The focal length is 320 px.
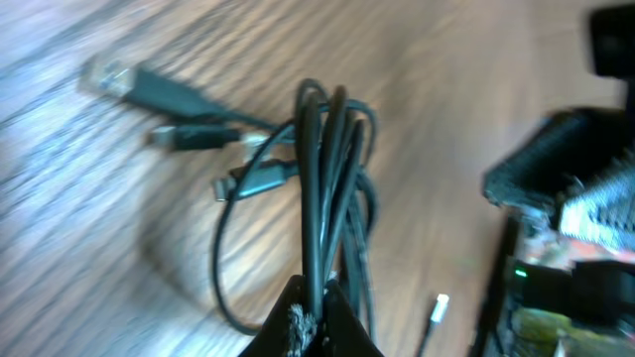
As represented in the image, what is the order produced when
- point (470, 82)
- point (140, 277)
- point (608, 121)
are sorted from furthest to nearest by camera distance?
1. point (470, 82)
2. point (608, 121)
3. point (140, 277)

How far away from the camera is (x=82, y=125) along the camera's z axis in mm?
110

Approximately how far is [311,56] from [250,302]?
0.468 feet

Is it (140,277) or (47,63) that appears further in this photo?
(140,277)

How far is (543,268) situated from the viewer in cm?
44.6

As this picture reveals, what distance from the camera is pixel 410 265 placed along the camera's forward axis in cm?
28.8

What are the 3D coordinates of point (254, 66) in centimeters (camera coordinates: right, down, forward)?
(-3.2, -5.7, 16.3)

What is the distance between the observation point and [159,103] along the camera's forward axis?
0.12 meters

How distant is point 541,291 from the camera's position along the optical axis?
1.397 ft

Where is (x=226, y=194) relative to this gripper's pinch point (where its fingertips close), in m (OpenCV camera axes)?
(-0.041, -0.027, 0.051)

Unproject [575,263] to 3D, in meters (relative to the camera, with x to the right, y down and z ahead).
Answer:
(0.340, 0.111, 0.421)

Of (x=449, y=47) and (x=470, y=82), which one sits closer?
(x=449, y=47)

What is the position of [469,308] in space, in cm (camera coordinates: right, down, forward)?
(19.3, 16.5, 40.8)

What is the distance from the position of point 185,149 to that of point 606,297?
0.49 metres

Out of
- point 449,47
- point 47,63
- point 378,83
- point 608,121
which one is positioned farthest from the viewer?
point 449,47

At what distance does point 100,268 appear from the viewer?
114 mm

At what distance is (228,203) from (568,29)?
87.0 cm

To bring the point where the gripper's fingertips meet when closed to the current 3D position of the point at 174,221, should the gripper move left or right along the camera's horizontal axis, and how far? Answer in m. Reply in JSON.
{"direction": "left", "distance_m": 0.059}

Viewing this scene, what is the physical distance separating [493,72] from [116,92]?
1.679 ft

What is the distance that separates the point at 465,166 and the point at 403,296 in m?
0.20

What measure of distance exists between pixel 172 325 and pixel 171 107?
89 millimetres

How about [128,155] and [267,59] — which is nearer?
[128,155]

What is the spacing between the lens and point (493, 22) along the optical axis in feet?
1.57

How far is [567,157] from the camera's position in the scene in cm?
19.1

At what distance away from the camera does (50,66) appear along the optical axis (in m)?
0.10

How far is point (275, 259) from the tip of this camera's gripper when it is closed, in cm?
8.2

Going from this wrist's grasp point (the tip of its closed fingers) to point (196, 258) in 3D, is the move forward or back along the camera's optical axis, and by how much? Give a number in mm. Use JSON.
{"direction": "forward", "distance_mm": 45}
